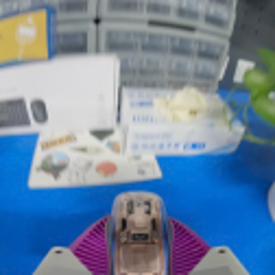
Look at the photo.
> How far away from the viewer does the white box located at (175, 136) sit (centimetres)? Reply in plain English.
The range from the camera to the white box located at (175, 136) is 30.7 centimetres.
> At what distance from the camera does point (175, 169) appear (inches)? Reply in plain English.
Point (175, 169) lies at roughly 12.2 inches from the camera.
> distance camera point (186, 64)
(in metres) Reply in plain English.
The distance between the lens and point (186, 64) is 0.385 metres.
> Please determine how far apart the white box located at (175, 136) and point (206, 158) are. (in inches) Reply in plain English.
The vector from the white box located at (175, 136) to point (206, 158) has a length of 3.2 inches.
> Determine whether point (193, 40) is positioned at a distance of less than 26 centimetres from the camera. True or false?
false
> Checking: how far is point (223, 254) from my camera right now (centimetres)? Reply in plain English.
Looking through the camera, point (223, 254) is about 8.7 centimetres away.
